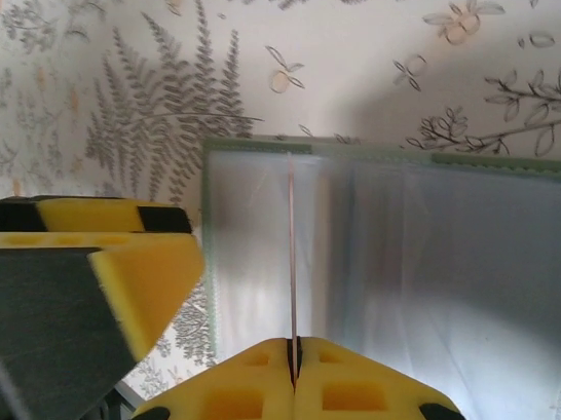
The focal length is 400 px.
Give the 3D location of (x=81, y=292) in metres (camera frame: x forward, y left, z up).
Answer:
(0.109, 0.054, -0.022)

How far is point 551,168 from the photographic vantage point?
0.095 metres

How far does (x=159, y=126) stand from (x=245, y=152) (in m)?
0.063

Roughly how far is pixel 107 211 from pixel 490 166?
148mm

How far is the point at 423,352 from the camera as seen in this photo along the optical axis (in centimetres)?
12.6

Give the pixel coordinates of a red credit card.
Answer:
(293, 258)

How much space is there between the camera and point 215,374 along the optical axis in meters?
0.074

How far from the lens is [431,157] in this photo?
114 millimetres

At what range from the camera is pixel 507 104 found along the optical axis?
99 millimetres

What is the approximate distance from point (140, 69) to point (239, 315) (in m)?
0.134

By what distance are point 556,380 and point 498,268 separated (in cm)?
3.1

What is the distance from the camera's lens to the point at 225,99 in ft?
0.550

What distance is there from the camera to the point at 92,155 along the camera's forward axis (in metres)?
0.260

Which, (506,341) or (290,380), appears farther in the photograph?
(506,341)

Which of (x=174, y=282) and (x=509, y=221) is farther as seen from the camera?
(x=174, y=282)

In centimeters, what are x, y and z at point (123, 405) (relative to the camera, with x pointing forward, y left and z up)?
(29.7, 11.6, -14.4)

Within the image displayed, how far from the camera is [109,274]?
111 mm

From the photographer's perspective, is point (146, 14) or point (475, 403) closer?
point (475, 403)
